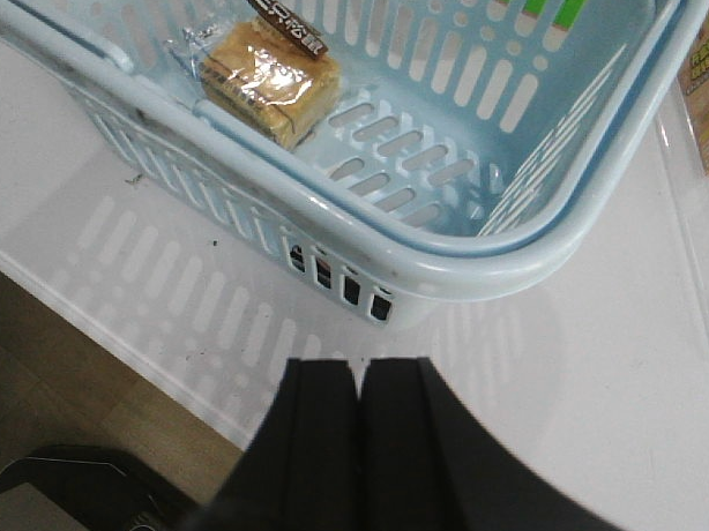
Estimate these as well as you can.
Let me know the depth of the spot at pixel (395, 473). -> approximately 8.1 centimetres
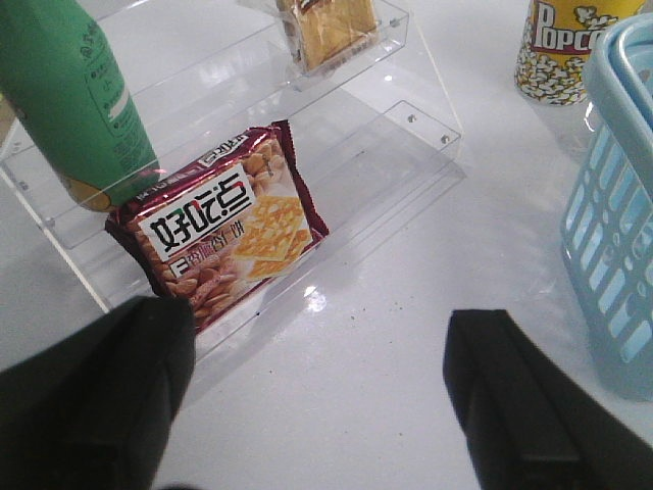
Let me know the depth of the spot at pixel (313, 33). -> approximately 40.5 centimetres
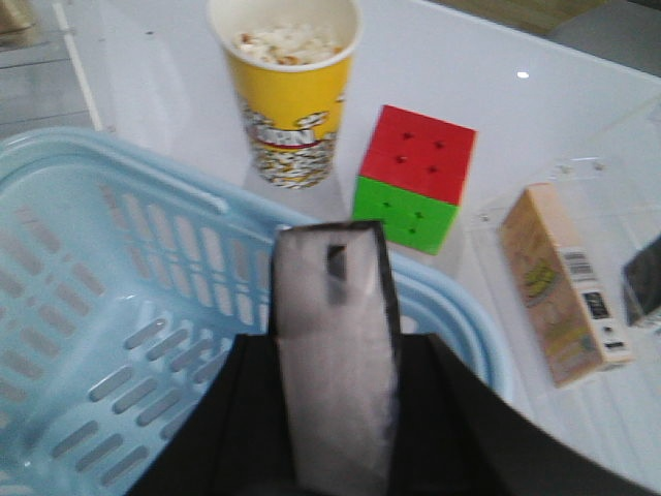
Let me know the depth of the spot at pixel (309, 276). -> approximately 9.4 centimetres
